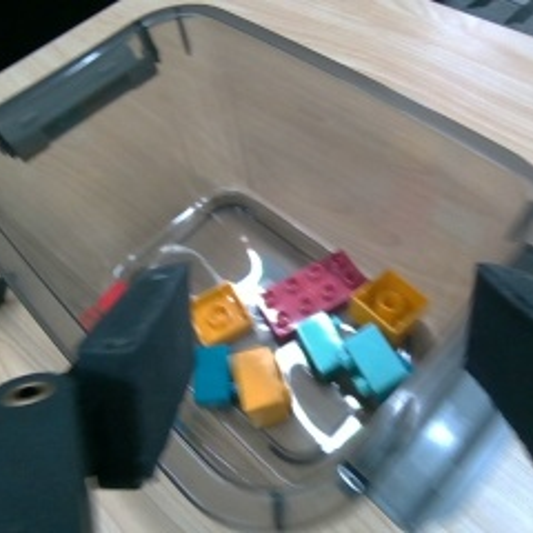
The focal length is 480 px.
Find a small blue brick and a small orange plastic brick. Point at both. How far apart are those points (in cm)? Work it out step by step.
Small blue brick: pixel (212, 385), depth ≈ 25.9 cm
Small orange plastic brick: pixel (223, 320), depth ≈ 28.3 cm
Difference across the image ≈ 3.2 cm
Depth difference = 28.3 − 25.9 = 2.4 cm
Straight-line distance = √(difference across the image² + depth difference²) = √(3.2² + 2.4²) = 4.0 cm
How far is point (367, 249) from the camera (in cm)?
29.4
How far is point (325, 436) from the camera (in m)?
0.26
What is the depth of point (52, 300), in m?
0.17
